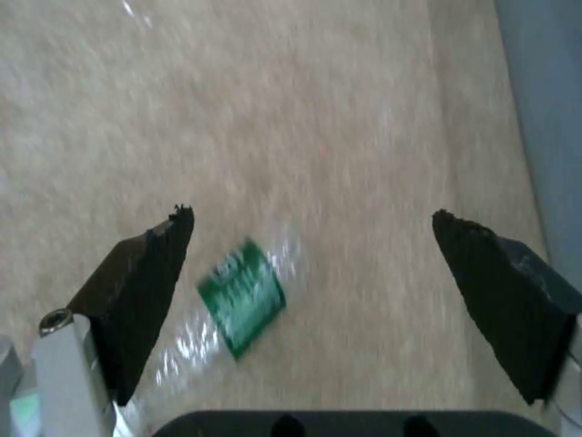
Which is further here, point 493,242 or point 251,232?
point 251,232

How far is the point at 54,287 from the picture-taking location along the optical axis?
260 mm

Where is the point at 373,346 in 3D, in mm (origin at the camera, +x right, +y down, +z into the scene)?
(80, 94, 289)

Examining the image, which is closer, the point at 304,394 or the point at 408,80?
the point at 304,394

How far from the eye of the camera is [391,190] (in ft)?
1.152

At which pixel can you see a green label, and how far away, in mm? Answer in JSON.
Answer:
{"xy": [242, 297], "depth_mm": 225}

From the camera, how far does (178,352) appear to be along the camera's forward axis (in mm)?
259

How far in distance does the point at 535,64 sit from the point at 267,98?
35.9cm

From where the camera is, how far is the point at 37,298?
25.5 cm

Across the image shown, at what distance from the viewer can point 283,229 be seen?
0.313 meters

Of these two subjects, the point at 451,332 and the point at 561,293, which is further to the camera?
the point at 451,332

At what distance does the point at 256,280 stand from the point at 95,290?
156 mm

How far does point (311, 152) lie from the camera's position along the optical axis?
1.146ft

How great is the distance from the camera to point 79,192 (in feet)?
0.951

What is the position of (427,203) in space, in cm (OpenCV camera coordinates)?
(16.3, -1.4, 35.4)

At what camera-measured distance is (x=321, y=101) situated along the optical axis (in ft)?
1.234

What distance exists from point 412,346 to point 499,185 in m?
0.215

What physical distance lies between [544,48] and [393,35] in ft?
0.617
